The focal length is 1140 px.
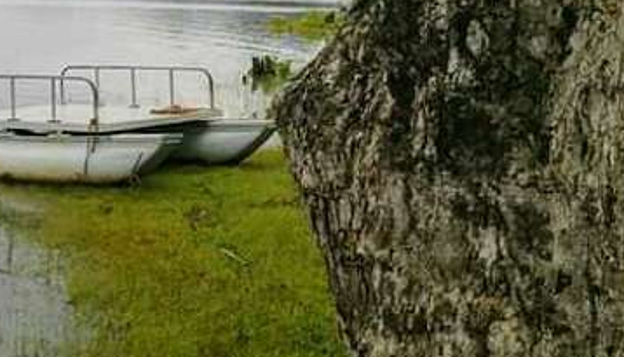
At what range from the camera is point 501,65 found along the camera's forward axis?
3.10 m

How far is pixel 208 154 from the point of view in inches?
725

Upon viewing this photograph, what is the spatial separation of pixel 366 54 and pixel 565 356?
40.1 inches

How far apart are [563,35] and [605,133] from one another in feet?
0.98

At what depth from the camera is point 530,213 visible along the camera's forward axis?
10.1ft

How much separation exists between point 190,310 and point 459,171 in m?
7.78

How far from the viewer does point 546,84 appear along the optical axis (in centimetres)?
308

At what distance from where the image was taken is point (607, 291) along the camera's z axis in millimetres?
3177

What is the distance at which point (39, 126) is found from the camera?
17.6 meters

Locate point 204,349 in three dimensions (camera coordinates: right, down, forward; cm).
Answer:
(-89, 141, 951)

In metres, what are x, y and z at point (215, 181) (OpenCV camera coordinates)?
(-1.46, 0.05, 17.23)

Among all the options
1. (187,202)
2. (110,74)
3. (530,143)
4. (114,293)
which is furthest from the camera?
(110,74)

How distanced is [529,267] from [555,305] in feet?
0.42

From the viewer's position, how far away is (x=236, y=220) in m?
14.4

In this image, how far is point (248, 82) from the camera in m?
31.4

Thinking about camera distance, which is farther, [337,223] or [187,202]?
[187,202]

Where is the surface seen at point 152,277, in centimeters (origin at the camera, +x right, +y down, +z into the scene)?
(-168, 104, 1201)

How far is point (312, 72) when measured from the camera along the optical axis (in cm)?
347

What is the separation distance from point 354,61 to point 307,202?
18.2 inches

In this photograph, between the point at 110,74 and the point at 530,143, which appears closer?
the point at 530,143

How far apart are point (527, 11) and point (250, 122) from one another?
15.1 m

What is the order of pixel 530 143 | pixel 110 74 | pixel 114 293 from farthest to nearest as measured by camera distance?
pixel 110 74
pixel 114 293
pixel 530 143

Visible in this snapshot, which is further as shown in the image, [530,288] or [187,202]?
[187,202]
